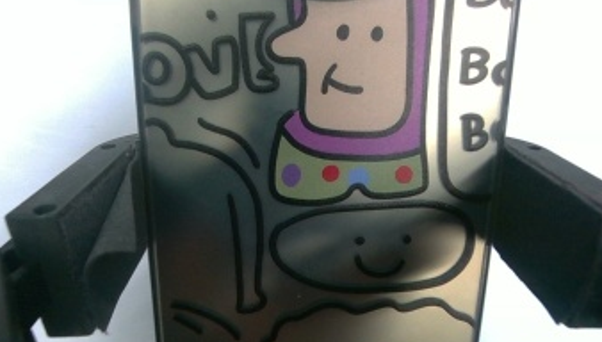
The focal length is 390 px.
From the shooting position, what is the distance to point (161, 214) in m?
0.079

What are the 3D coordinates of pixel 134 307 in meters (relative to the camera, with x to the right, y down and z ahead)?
(-0.049, 0.041, 0.113)

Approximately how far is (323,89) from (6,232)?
0.112 meters

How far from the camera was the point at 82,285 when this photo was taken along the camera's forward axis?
0.064 m

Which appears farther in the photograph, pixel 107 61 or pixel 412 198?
pixel 107 61

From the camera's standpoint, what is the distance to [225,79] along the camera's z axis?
2.91 inches

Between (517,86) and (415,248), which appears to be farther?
(517,86)

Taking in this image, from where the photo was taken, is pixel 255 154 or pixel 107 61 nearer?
pixel 255 154

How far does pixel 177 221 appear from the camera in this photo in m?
0.079

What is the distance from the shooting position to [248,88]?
0.074 m

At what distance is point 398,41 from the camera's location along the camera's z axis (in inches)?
2.91

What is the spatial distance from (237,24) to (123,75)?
0.080 meters

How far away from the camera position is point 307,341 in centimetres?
8.5

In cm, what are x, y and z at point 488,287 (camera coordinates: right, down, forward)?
(6.7, 4.1, 13.5)

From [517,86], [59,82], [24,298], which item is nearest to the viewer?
[24,298]

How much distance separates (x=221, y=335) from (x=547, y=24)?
0.174m

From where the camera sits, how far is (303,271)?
0.267 ft

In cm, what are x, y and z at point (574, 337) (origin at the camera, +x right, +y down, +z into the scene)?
(9.8, 5.9, 13.6)

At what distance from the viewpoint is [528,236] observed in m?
0.076

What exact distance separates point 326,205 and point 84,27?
0.378 feet

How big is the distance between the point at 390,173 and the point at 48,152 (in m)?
0.112

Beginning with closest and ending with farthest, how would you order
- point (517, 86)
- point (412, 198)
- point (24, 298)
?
point (24, 298) < point (412, 198) < point (517, 86)
